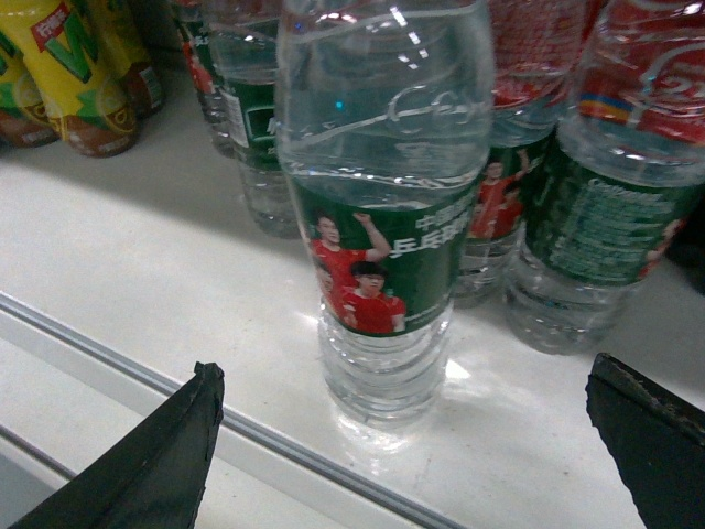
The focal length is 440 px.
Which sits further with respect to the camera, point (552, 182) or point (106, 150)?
point (106, 150)

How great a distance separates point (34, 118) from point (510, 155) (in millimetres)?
425

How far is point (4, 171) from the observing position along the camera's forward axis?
386 mm

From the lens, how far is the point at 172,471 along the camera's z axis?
0.076m

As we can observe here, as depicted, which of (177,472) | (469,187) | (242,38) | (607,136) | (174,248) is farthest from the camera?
(174,248)

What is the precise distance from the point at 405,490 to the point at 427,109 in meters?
0.171

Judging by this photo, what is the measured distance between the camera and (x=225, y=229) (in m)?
0.330

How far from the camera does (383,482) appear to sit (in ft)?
0.676

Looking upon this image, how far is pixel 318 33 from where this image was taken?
0.103 meters

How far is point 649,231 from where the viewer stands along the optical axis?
0.582 ft

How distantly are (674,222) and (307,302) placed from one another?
195mm

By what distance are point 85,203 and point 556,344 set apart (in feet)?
1.194

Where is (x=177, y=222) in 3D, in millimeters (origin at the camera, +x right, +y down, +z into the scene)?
(-140, -41, 338)

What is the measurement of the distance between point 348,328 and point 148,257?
220 millimetres

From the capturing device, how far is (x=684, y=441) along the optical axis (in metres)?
0.073

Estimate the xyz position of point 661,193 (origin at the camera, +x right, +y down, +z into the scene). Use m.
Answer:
(0.114, -0.031, 0.165)

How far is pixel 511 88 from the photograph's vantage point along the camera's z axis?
0.170 m

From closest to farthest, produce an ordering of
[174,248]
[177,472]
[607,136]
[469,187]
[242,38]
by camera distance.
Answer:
1. [177,472]
2. [469,187]
3. [607,136]
4. [242,38]
5. [174,248]

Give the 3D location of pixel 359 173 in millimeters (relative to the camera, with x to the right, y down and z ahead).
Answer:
(0, -25, 111)

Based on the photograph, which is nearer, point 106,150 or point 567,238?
point 567,238

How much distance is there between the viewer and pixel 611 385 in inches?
3.60

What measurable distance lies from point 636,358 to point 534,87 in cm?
16.7
